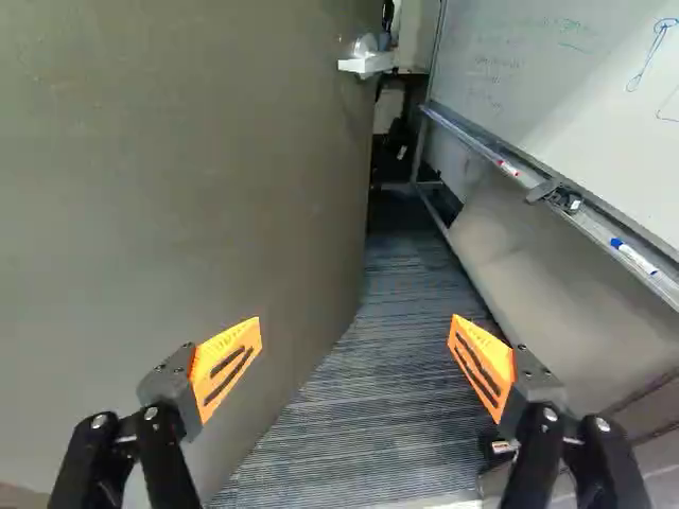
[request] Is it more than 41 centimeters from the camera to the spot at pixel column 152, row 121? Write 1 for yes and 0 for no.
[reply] 0
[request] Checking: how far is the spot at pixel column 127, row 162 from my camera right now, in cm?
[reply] Roughly 24.2 centimeters.
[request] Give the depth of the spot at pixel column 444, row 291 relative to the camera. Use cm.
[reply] 138.4 centimeters or so.
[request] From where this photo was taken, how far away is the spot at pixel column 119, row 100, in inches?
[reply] 8.6 inches, roughly.
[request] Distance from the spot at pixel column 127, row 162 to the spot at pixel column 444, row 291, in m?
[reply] Roughly 1.379 meters.
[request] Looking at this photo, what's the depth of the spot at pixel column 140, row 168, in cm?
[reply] Roughly 25.3 centimeters from the viewpoint.
